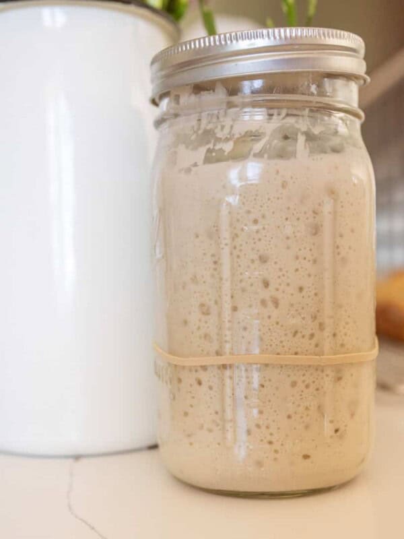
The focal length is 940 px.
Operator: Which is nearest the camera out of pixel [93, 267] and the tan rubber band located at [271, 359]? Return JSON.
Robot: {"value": "tan rubber band located at [271, 359]"}
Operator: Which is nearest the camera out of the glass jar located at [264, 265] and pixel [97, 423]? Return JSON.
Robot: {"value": "glass jar located at [264, 265]"}
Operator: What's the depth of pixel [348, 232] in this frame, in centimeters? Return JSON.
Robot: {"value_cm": 38.5}
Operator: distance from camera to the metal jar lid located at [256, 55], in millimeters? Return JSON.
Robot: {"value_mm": 374}
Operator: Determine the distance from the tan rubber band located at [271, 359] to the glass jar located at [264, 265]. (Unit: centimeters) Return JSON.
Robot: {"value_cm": 3.8}
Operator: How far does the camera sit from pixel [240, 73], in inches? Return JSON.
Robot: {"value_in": 14.8}
